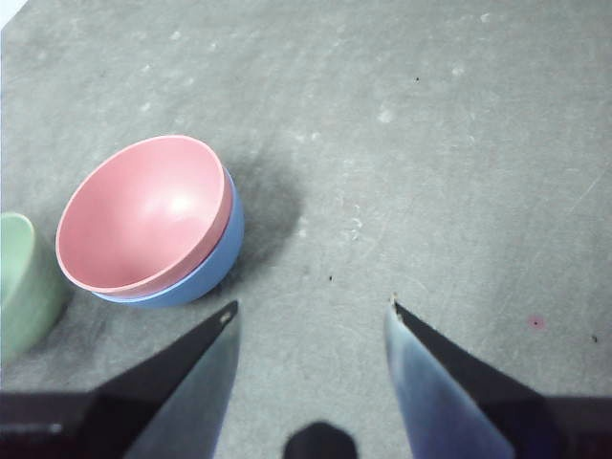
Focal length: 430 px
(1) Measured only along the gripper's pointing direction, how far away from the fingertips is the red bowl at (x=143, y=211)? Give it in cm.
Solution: 27.8 cm more.
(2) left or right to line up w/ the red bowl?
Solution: Hmm, left.
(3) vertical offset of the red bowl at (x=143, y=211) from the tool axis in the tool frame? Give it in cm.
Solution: Move 6.3 cm down.
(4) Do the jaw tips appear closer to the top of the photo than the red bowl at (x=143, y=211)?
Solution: No.
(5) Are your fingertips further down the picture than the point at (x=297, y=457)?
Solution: No.
